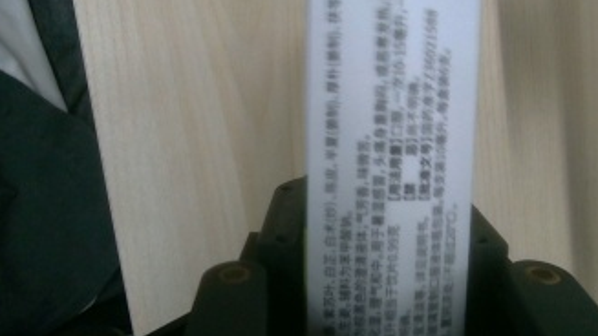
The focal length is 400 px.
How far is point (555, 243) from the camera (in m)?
0.167
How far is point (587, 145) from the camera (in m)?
0.162
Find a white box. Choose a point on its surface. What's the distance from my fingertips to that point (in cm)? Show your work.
Where the fingertips would meet: at (358, 205), depth ≈ 11.2 cm
White box: at (388, 147), depth ≈ 6.5 cm
Ahead = object depth − fingertip depth = 6.5 − 11.2 = -4.7 cm
Right of the fingertips ≈ 0.1 cm
Down from the fingertips ≈ -1.2 cm
Straight-line distance = √(ahead² + right² + down²) = √((-4.7)² + 0.1² + (-1.2)²) = 4.9 cm
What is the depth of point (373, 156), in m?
0.065
